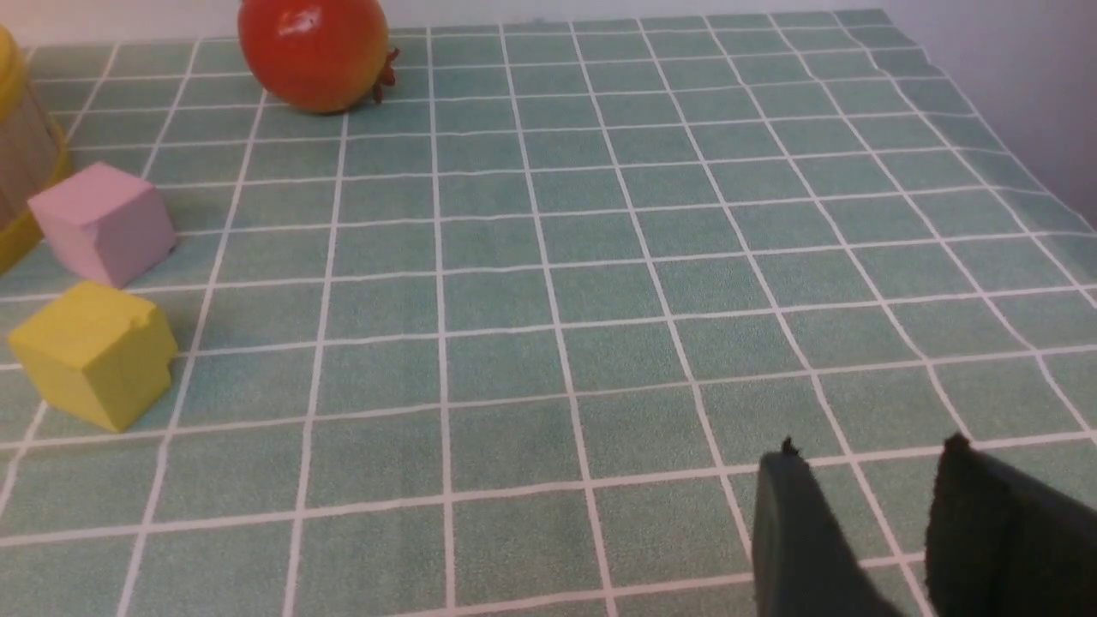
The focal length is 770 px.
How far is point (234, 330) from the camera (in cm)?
31.9
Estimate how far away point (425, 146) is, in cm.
42.4
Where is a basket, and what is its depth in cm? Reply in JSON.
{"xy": [36, 165], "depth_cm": 35.3}
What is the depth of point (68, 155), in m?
0.389
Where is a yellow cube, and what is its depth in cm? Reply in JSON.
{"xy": [92, 345], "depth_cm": 26.3}
